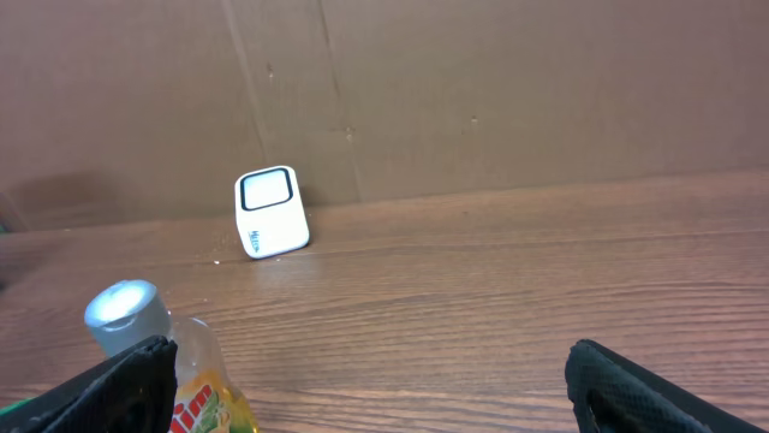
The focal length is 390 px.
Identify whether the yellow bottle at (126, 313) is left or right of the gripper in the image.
left

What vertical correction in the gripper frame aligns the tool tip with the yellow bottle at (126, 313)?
down 4.4 cm

